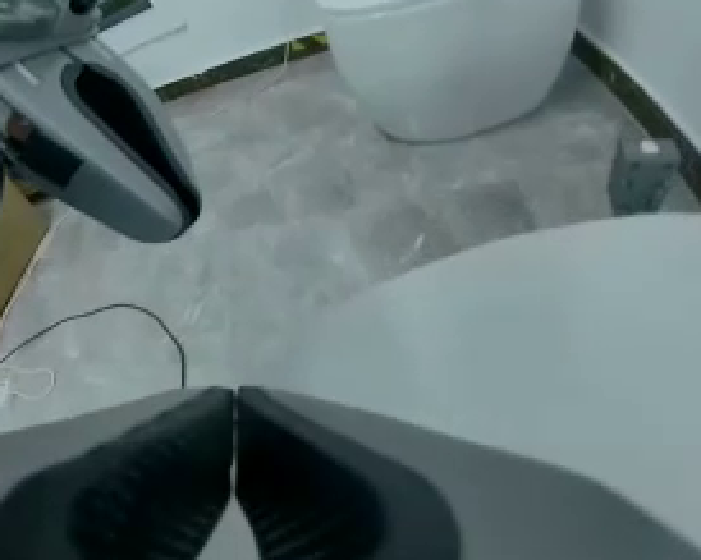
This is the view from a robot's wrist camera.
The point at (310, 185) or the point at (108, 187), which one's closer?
The point at (108, 187)
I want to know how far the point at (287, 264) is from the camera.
Around 96 cm
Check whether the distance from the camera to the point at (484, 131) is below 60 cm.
Nope
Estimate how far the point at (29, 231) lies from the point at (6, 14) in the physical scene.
Around 158 cm
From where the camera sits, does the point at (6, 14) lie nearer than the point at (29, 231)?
Yep
